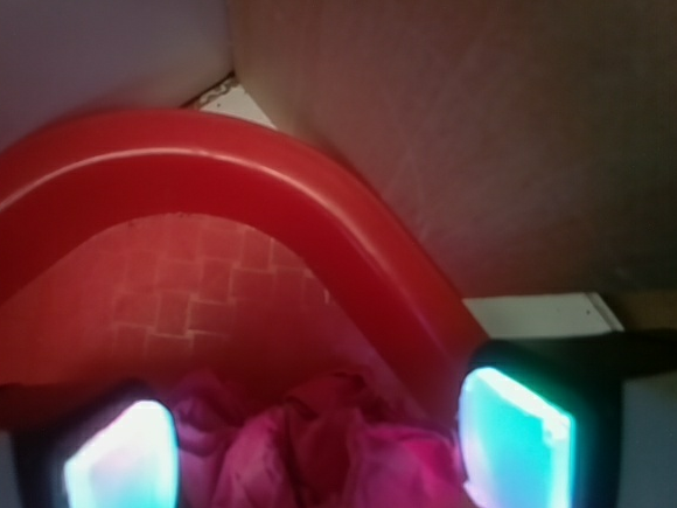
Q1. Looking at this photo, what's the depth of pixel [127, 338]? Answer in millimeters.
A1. 77

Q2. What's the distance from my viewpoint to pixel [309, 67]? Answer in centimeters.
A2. 6.9

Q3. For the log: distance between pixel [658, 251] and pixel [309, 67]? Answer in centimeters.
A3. 5.9

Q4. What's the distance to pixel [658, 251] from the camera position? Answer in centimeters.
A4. 3.6

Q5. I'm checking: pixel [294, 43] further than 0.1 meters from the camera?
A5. No

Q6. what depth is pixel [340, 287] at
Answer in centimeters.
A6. 8.4

